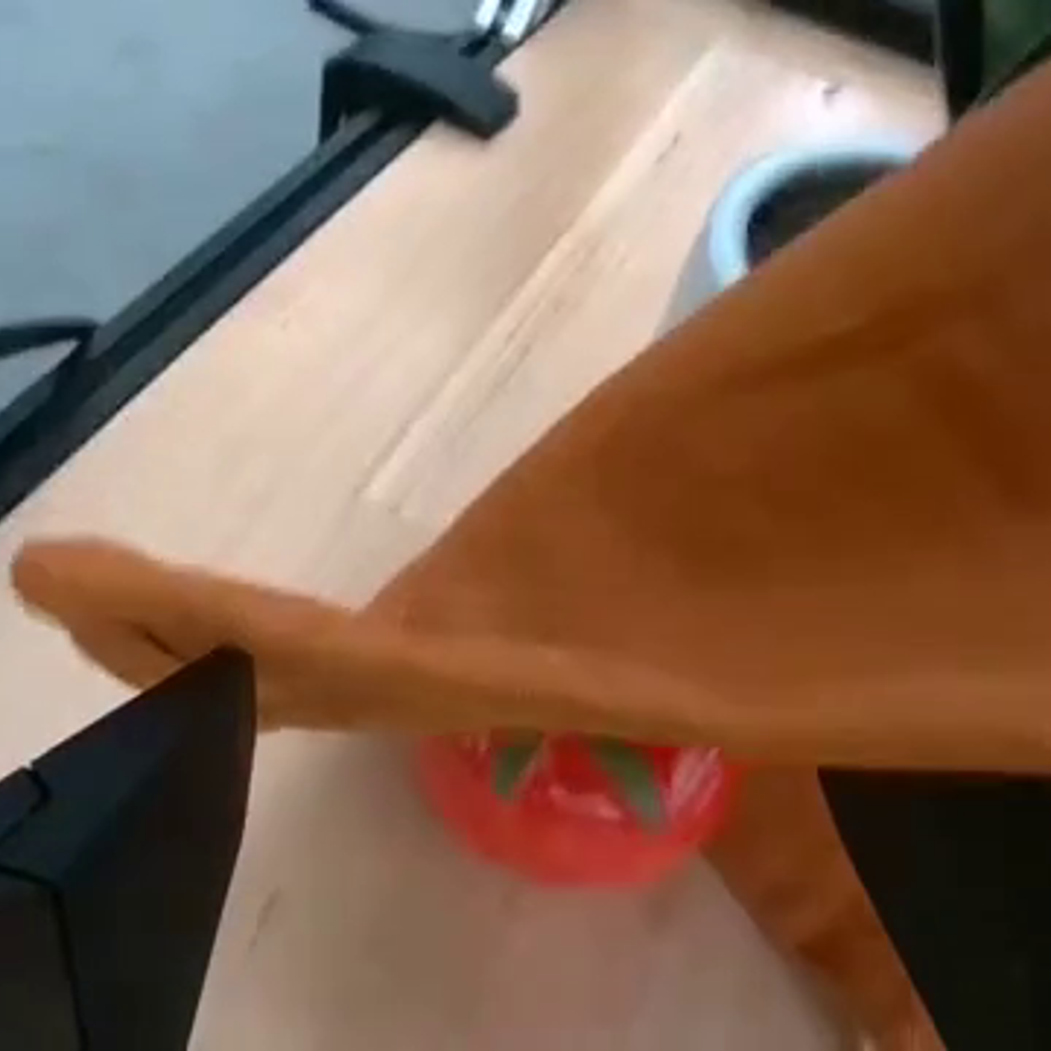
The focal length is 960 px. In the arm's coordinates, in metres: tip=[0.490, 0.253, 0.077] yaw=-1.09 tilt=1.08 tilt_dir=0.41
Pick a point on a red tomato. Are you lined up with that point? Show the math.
Red tomato: pixel (564, 833)
Where the gripper would land if it went straight down: (527, 693)
Error right in the picture ≈ 0.013 m
Error up in the picture ≈ 0.000 m
Picture right, in the arm's axes = (cos(yaw), sin(yaw)) = (cos(-1.09), sin(-1.09)) = (0.462, -0.887)
Picture up, in the arm's axes = (-sin(yaw), cos(yaw)) = (0.887, 0.462)
Move = error right × picture right + error up × picture up = 0.013 × (0.462, -0.887) + 0.000 × (0.887, 0.462) = (0.006, -0.012) m
Goal = tip + move = (0.490, 0.253) + (0.006, -0.012) = (0.496, 0.241) m
Length of the move = √(0.006² + (-0.012)²) = 0.013 m
Lined up (within 0.02 m)? 0.013 < 0.02, so yes
